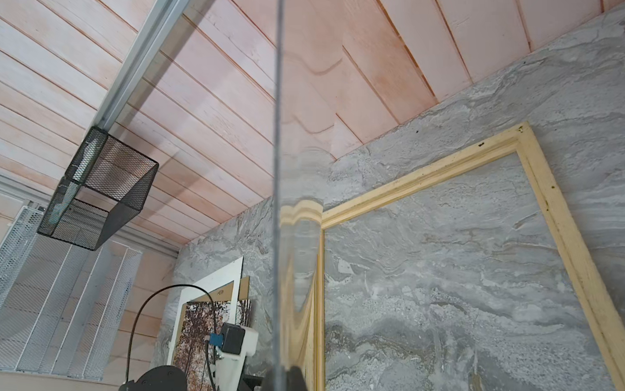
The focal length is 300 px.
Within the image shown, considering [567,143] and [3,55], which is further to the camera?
[3,55]

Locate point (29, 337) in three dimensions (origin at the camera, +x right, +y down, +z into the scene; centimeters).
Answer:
(-62.8, 29.4, 57.3)

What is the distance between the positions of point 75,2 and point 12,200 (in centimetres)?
62.6

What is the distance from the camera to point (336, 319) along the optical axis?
0.45 m

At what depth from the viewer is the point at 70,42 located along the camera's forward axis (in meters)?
0.44

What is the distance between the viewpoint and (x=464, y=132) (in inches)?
17.71

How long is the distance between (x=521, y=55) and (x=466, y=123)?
0.337 ft

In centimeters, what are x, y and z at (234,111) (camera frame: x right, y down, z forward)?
(-14.7, -14.3, 54.2)

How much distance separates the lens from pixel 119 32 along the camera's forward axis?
1.419 feet

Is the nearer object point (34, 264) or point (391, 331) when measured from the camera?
point (391, 331)

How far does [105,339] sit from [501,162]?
0.89 m

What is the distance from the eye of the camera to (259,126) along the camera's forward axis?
565 mm

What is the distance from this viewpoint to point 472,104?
0.46m

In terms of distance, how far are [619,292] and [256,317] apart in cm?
49.7

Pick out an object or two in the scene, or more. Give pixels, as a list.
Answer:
- clear pane (282, 139)

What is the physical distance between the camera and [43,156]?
2.125 ft

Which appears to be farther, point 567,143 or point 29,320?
point 29,320

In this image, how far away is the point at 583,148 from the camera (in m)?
0.35
